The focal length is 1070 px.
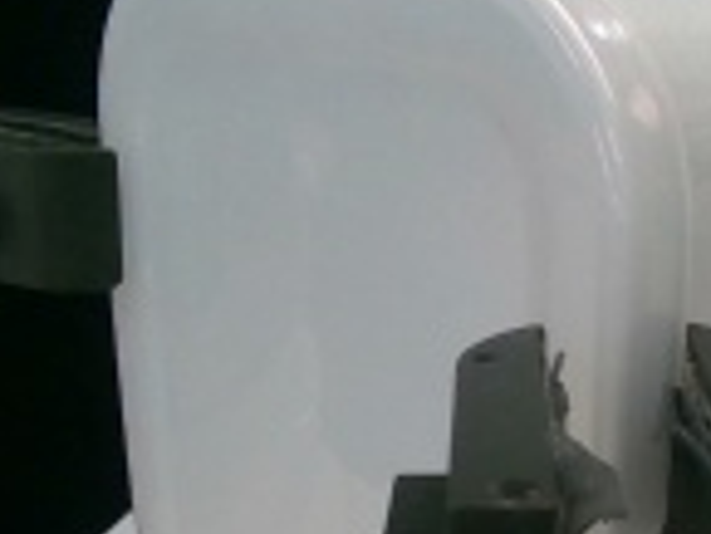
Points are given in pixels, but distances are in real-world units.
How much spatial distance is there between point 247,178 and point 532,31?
72 millimetres

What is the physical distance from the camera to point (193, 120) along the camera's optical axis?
17.7 centimetres

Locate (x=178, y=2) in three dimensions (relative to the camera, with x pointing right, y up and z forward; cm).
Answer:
(-2.6, 4.0, 17.4)

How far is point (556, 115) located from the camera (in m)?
0.104

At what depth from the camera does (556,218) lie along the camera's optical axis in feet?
0.353

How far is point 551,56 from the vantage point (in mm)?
104

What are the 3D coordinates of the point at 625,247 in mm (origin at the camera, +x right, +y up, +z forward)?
(26, 2, 99)

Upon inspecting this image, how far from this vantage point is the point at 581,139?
101mm

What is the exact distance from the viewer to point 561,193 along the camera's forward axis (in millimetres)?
106

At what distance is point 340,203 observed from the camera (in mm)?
152

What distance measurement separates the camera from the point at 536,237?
0.373ft

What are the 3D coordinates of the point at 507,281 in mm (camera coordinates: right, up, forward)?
(18, -2, 122)

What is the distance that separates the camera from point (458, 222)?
0.129m
